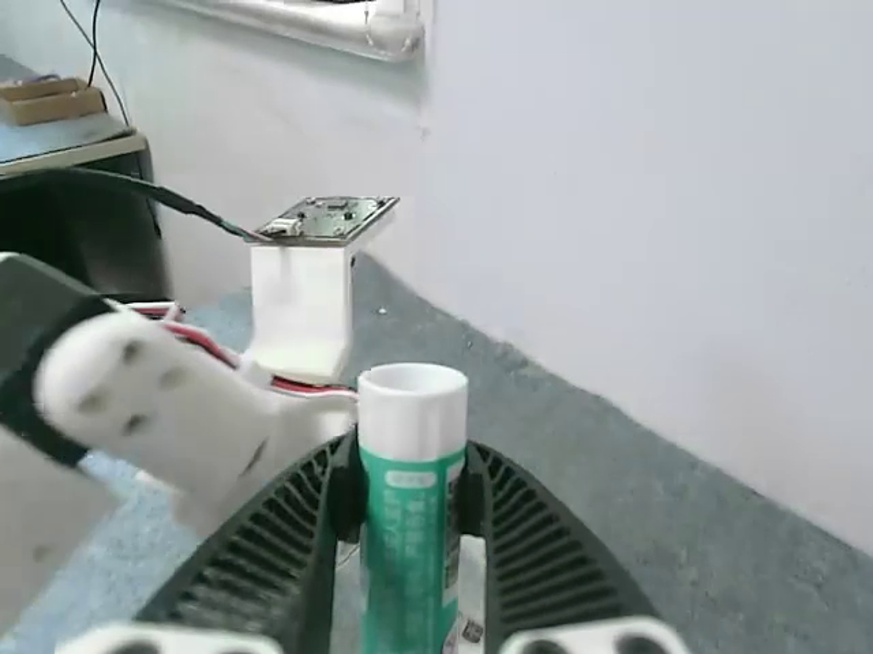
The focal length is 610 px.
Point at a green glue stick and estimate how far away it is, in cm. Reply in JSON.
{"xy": [411, 523], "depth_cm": 11.4}
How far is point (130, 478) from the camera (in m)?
0.47
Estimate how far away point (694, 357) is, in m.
0.46
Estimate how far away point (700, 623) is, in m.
0.38
